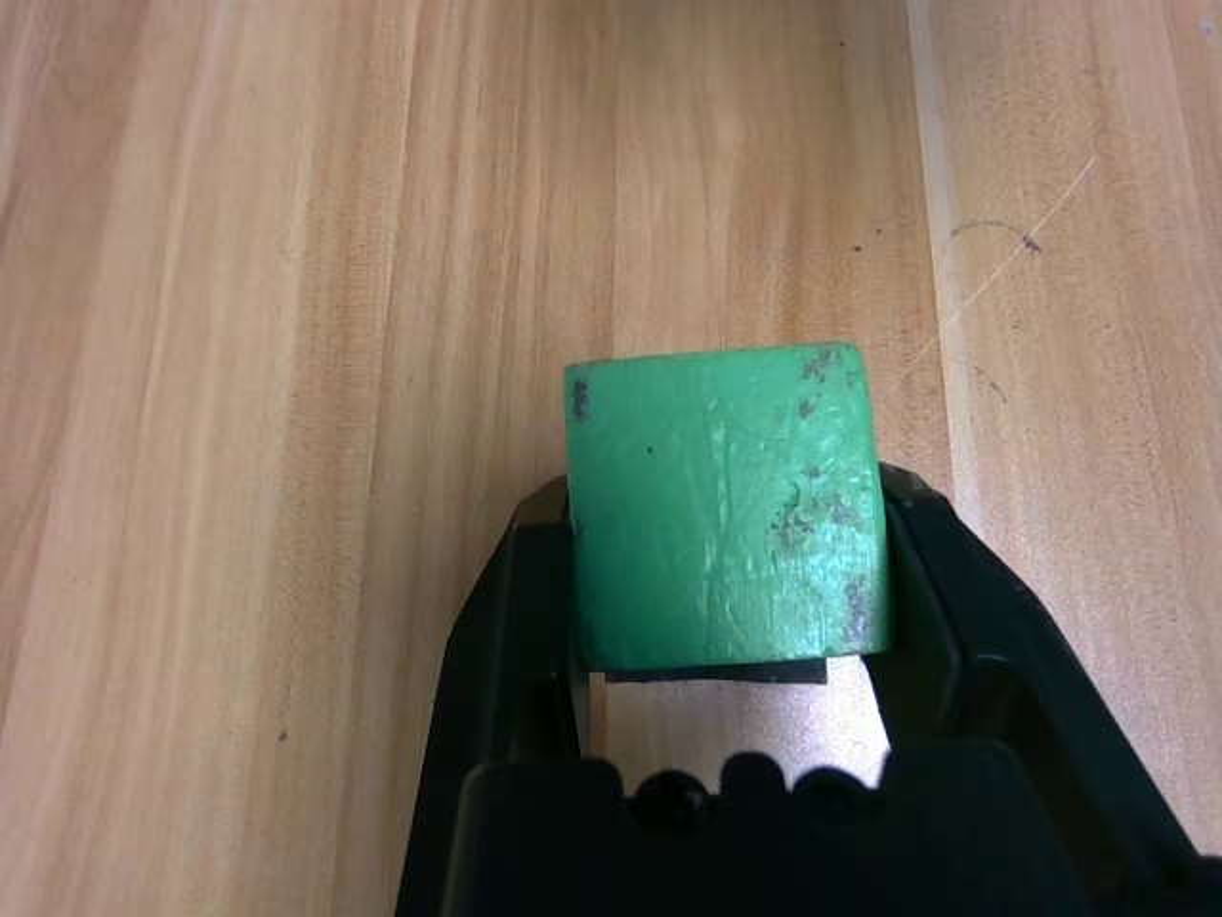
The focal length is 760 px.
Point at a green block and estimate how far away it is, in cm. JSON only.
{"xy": [728, 497], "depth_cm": 9.9}
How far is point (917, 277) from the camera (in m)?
0.188
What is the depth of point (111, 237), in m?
0.200
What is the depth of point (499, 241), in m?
0.195
